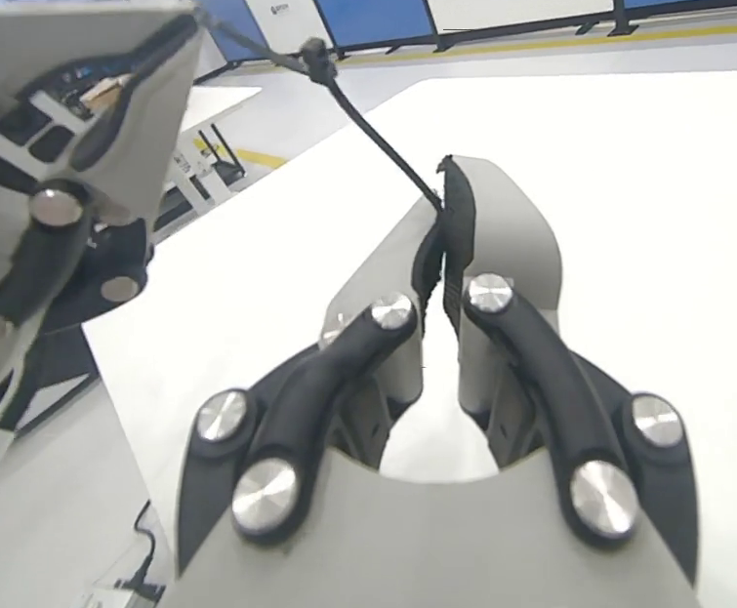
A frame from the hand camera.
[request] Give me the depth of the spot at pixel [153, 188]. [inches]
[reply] 4.4 in
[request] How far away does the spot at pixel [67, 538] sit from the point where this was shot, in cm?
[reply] 131.3 cm
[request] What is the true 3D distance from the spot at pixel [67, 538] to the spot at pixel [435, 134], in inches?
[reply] 51.6 in
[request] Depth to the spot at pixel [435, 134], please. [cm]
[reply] 50.7 cm
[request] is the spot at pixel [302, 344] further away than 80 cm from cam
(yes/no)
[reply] no
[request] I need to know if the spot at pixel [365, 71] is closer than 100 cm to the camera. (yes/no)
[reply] no
